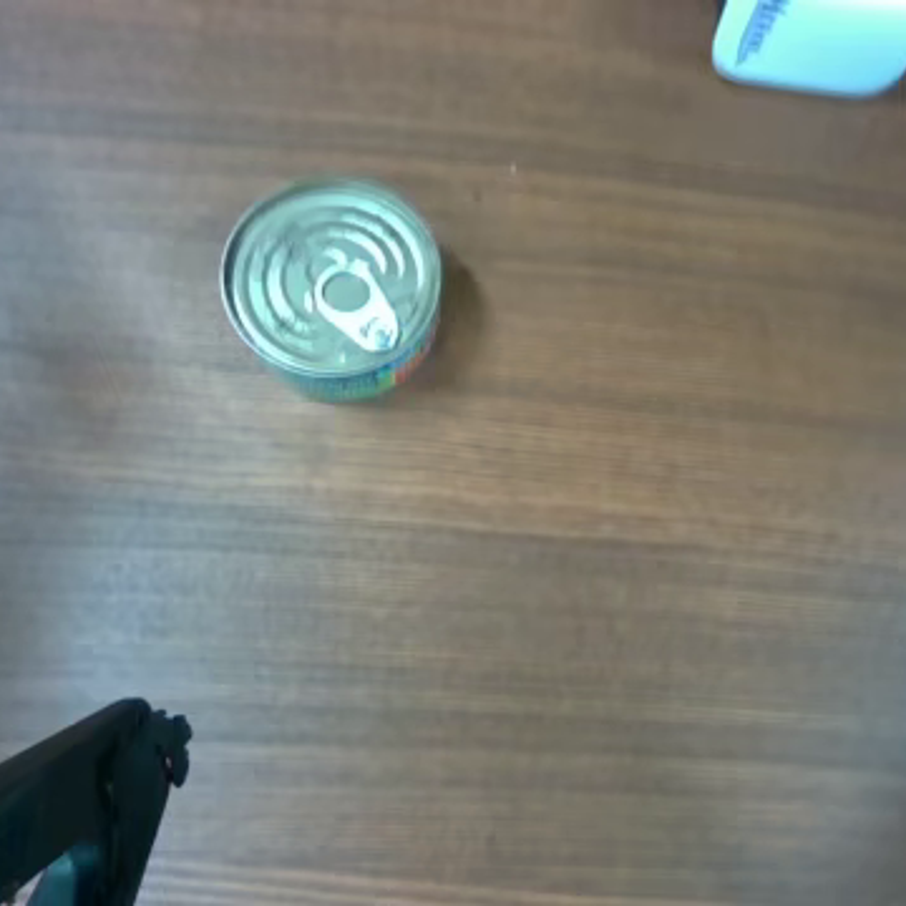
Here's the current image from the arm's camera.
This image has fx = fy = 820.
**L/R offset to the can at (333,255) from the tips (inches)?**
Looks like 3.4 inches left.

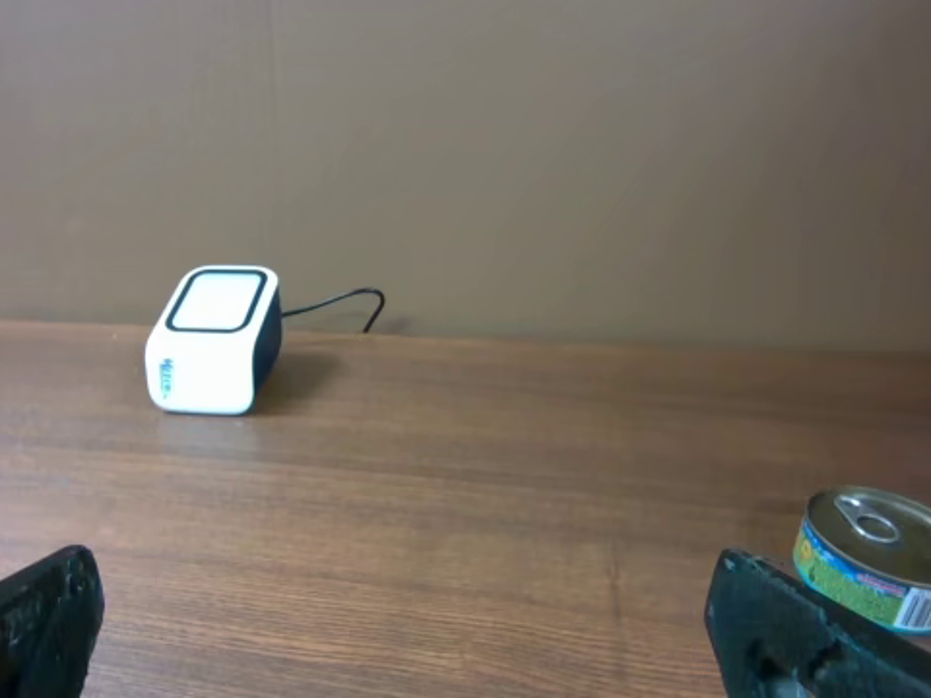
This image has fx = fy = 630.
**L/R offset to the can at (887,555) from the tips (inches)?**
Looks like 9.3 inches right.

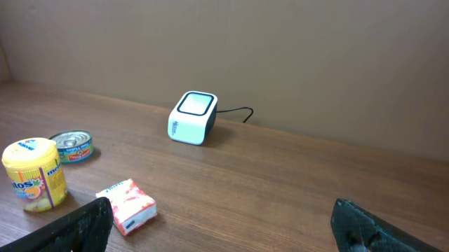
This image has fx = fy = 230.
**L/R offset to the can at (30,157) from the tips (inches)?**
Looks like 9.8 inches left.

